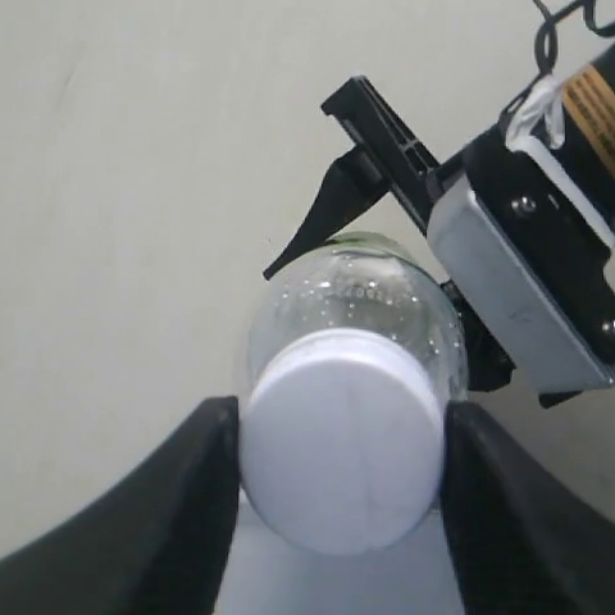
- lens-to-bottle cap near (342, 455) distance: 9.9 cm.
